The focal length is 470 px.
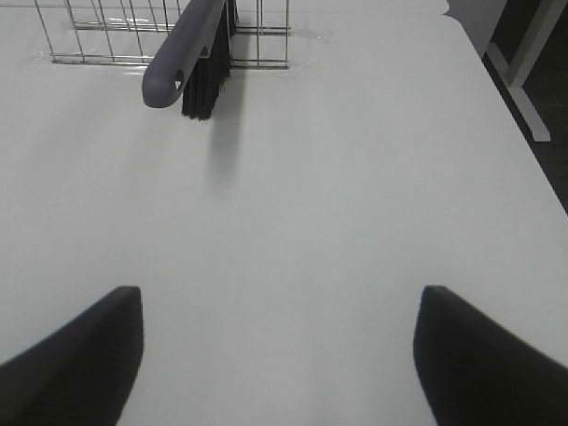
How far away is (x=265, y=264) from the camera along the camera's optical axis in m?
0.409

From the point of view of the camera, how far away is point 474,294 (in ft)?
1.307

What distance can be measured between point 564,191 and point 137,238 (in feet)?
4.504

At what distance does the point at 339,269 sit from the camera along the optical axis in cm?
40.8

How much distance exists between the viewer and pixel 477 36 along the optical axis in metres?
1.275

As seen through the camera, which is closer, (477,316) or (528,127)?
(477,316)

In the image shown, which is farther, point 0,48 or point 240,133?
point 0,48

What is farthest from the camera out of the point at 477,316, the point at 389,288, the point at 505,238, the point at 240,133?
the point at 240,133

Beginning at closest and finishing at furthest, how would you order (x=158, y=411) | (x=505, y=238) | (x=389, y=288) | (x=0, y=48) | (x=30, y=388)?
(x=30, y=388)
(x=158, y=411)
(x=389, y=288)
(x=505, y=238)
(x=0, y=48)

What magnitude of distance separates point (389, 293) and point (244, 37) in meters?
0.416

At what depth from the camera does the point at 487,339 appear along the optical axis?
91 mm

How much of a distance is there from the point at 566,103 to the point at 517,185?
57.28 inches

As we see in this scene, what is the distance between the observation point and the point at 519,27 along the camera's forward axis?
1.980 meters

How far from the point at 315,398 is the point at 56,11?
63.0 centimetres

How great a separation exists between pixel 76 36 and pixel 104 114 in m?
0.172

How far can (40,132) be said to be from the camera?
50.4 cm

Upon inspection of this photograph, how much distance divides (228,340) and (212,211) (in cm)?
13.1

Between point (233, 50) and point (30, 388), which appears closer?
point (30, 388)

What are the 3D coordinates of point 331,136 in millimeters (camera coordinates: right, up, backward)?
(53, 85, -517)

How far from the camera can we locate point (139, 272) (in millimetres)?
400

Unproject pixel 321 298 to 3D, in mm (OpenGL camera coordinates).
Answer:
(31, -71, -390)

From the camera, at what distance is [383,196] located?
464 millimetres

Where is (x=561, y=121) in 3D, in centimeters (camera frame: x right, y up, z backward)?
(94.0, 31.1, -160.1)
